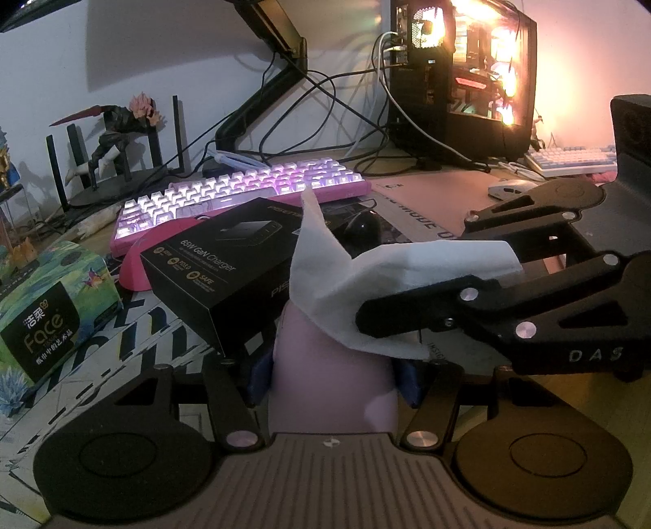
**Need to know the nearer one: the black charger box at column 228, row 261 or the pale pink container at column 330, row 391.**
The pale pink container

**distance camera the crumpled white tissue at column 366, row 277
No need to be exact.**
112 mm

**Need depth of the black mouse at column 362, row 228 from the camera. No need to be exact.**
200 mm

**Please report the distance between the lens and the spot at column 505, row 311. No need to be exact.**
82 mm

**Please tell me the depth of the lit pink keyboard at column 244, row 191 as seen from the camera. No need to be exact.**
322 mm

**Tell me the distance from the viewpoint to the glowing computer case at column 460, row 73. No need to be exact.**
502 mm

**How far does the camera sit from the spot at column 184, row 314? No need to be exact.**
176 mm

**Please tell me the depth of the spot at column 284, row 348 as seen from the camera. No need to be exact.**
133 mm

